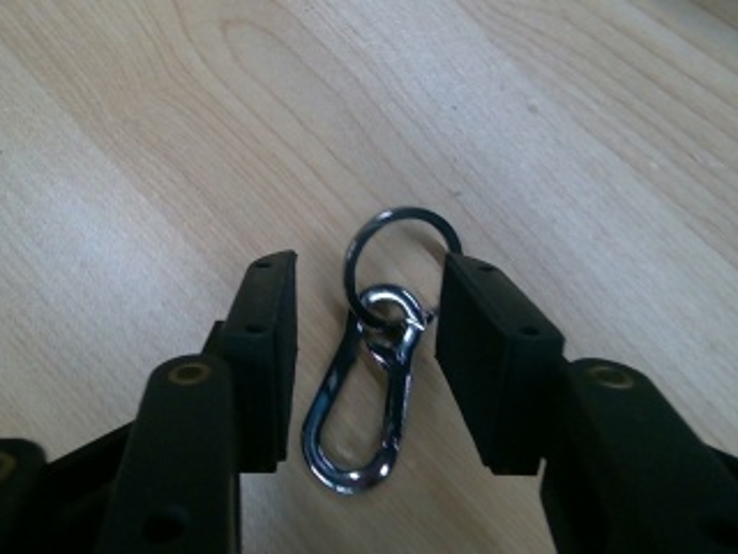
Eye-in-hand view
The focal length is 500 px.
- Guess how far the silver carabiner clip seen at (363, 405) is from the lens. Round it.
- Estimated at 12 centimetres.
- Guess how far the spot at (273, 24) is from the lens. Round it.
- Estimated at 13 centimetres.
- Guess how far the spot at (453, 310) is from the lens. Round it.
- Estimated at 9 centimetres.
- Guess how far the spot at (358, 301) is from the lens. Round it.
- Estimated at 12 centimetres.
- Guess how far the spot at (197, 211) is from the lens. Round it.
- Estimated at 12 centimetres.
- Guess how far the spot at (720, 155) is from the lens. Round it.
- Estimated at 13 centimetres.
